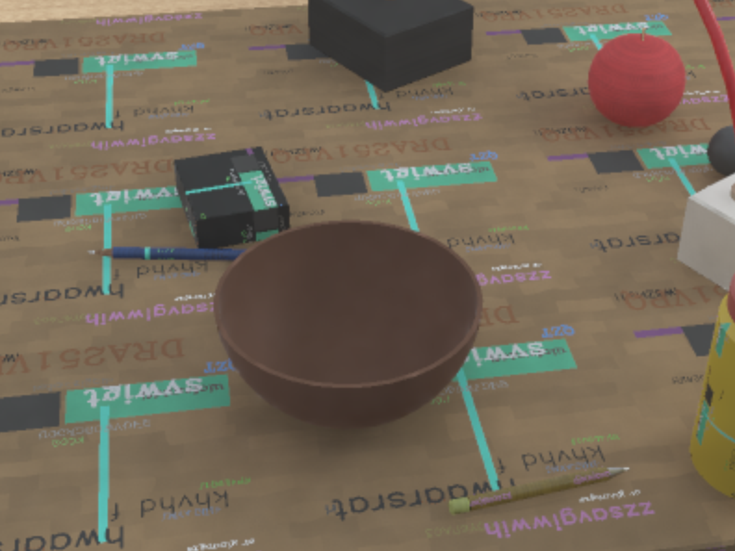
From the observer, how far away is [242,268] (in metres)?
0.777

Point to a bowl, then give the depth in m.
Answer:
(348, 320), 0.817 m

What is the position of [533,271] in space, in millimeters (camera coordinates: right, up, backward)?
(115, 3, -877)

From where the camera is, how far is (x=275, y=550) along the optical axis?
68.2cm

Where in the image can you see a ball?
[726,151]

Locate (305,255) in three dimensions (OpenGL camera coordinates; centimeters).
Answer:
(-3.9, 1.3, -80.9)

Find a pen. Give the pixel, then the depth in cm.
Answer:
(169, 253), 88.3 cm

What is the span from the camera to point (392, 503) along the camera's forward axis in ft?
2.320

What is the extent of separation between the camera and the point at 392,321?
81.2 centimetres

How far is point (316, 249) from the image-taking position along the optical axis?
2.658ft

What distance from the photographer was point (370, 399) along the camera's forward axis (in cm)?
69.0

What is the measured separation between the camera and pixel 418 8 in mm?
1081

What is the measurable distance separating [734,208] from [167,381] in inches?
15.26

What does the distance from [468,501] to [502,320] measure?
170 millimetres

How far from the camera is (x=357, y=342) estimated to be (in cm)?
81.0
